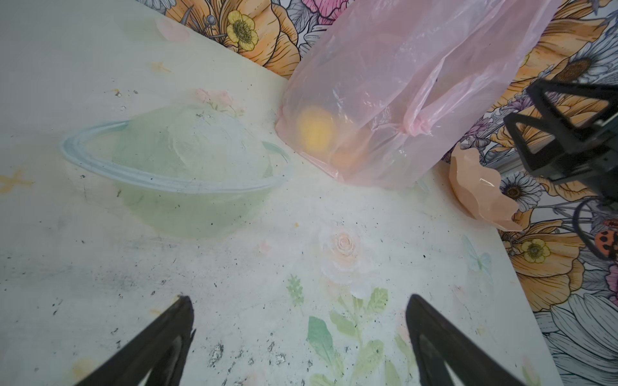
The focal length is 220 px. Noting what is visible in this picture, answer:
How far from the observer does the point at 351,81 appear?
301mm

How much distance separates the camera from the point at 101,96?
274 mm

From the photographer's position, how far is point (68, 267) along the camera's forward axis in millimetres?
195

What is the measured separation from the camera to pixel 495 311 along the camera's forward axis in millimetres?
464

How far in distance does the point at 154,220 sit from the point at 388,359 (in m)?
0.347

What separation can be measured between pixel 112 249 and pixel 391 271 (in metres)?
0.385

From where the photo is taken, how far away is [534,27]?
0.226 meters

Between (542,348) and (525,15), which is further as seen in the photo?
(542,348)

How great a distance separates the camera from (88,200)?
0.730ft

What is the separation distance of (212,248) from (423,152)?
13.33 inches

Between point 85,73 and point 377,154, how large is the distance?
41.1 cm

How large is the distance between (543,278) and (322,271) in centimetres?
68.9

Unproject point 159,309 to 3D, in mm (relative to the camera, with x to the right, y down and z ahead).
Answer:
(-138, 112, 211)

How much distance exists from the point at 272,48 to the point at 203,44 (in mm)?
127

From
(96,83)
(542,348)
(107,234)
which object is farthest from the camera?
(542,348)

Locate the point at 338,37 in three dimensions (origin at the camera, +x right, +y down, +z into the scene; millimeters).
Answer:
(55, -211, 329)

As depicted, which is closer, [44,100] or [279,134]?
[44,100]

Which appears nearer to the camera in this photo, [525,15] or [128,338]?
[128,338]

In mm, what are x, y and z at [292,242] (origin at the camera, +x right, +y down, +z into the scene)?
(-13, 75, 310)

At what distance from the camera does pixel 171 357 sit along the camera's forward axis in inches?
3.04

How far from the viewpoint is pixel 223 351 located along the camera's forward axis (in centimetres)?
22.0

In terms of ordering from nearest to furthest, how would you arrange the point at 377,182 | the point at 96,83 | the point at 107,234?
1. the point at 107,234
2. the point at 96,83
3. the point at 377,182

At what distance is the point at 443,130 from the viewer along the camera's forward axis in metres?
0.316
